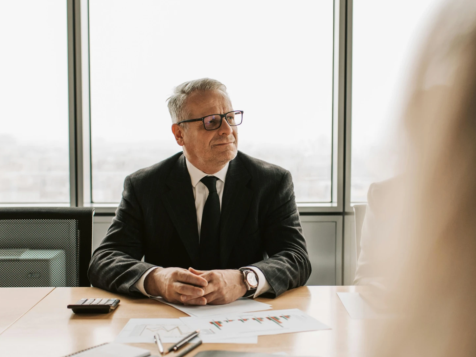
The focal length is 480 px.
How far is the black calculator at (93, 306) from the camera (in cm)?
137.5
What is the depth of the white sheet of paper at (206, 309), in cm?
143.2
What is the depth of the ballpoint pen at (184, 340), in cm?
112.9
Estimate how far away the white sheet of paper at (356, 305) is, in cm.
147.4
